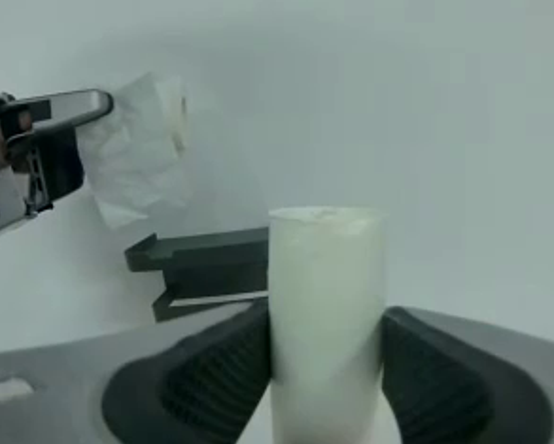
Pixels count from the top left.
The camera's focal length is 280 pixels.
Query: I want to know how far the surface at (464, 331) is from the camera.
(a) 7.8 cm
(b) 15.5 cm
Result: (a)
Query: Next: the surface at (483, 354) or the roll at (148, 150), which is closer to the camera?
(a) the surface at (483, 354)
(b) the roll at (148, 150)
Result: (a)
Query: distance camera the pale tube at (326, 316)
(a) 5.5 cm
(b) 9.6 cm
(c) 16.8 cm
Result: (b)
